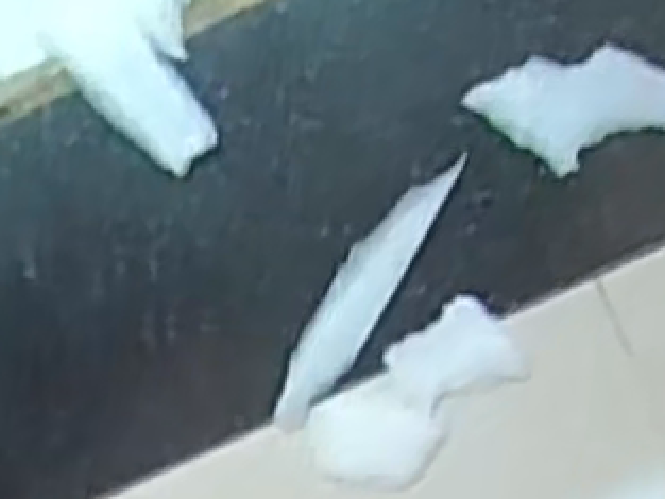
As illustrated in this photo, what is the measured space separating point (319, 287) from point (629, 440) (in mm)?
162

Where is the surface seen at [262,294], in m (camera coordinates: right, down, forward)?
(-0.032, 0.020, 0.740)

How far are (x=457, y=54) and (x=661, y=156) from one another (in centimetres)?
10.4

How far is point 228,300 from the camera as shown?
2.435 ft

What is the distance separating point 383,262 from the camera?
73.3 centimetres

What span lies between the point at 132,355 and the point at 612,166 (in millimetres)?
238

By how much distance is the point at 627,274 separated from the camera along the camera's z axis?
73.5cm

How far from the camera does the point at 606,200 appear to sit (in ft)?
2.40

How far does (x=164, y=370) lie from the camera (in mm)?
749

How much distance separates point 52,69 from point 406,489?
0.828ft

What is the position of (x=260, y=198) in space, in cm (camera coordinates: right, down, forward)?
(-3.3, -2.3, 73.6)

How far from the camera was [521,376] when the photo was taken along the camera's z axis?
0.74 metres

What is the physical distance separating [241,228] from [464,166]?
4.16 inches

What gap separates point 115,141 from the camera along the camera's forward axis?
0.74m

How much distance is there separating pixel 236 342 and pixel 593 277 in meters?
0.17

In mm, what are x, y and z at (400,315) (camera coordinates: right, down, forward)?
(31, 30, 735)

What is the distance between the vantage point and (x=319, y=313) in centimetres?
73.8

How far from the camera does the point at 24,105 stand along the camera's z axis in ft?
2.44
